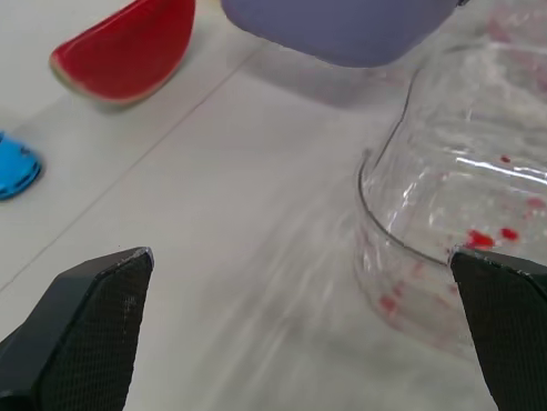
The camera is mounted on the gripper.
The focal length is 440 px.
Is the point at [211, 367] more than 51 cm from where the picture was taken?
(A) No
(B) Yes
A
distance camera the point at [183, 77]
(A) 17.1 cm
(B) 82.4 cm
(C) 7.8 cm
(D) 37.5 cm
D
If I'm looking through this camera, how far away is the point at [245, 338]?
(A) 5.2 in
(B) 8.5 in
B
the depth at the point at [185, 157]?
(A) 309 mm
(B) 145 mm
A
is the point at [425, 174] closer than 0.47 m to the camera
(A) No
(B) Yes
B
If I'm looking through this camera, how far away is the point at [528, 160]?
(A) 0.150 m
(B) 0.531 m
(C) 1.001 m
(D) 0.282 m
D
